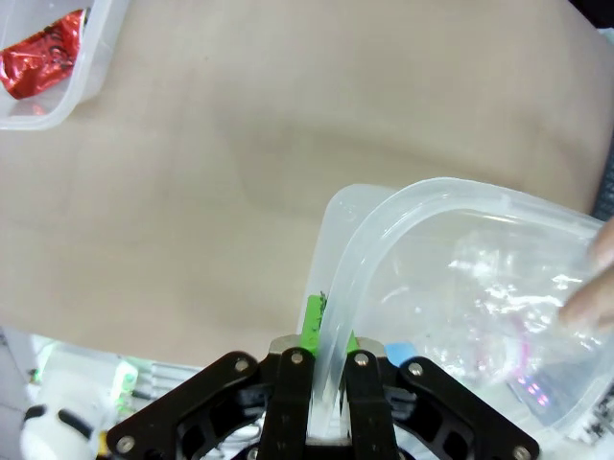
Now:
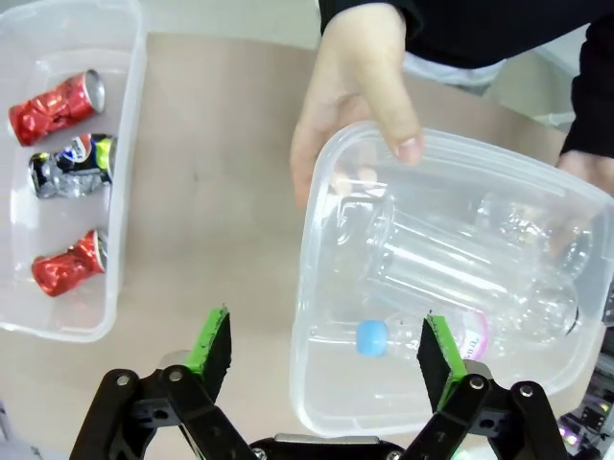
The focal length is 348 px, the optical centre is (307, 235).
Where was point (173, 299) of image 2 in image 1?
[163, 109]
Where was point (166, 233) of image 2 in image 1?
[171, 26]
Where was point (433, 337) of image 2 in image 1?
on the gripper
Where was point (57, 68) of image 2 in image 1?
out of view
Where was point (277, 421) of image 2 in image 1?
[270, 293]
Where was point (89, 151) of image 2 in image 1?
out of view
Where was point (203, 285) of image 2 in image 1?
[206, 93]
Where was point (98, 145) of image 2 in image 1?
out of view
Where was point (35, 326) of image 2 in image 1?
out of view
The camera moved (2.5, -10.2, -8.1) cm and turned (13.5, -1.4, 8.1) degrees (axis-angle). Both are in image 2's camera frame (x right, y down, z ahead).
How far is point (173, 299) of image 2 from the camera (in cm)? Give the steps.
Match in image 1: (163, 109)
Lens distortion: too large to triangulate
Depth ≈ 38.3 cm
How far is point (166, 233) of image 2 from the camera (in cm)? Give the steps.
Match in image 1: (171, 26)
Lens distortion: too large to triangulate
Depth ≈ 37.4 cm
